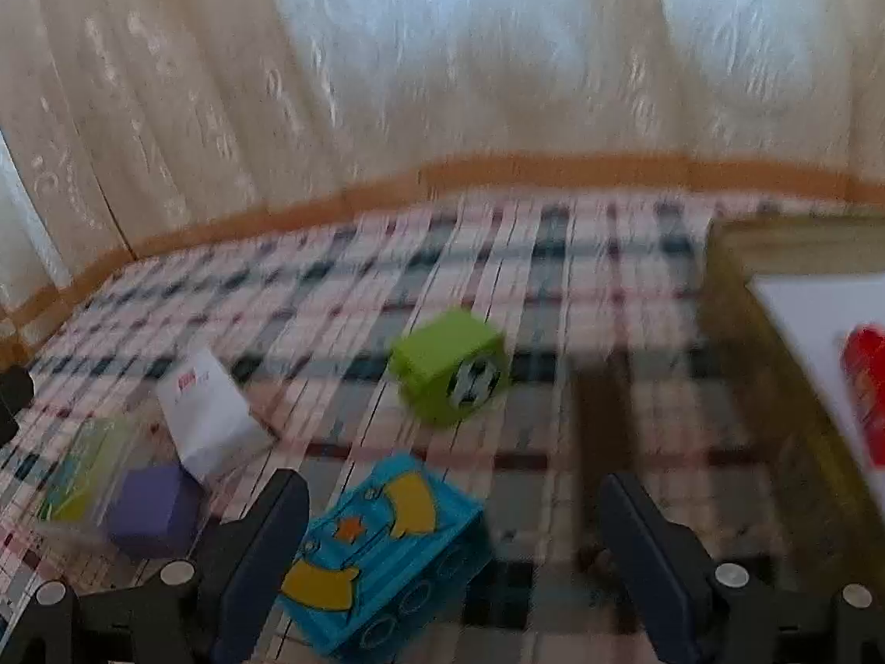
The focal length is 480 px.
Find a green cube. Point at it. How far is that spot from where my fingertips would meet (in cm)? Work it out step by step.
Where the fingertips would meet: pixel (455, 481), depth: about 12.9 cm
Green cube: pixel (450, 374), depth: about 18.9 cm
Forward = object depth - fingertip depth = 18.9 - 12.9 = 6.0 cm
Right of the fingertips: about -0.2 cm
Down from the fingertips: about -2.7 cm
Straight-line distance = sqrt(forward^2 + right^2 + down^2) = sqrt(6.0^2 + (-0.2)^2 + (-2.7)^2) = 6.6 cm
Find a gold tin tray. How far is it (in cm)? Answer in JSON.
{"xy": [827, 421], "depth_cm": 10.3}
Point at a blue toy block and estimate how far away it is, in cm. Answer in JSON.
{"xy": [387, 560], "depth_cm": 12.4}
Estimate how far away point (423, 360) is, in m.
0.191
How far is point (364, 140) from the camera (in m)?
0.352
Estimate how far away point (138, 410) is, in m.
0.257
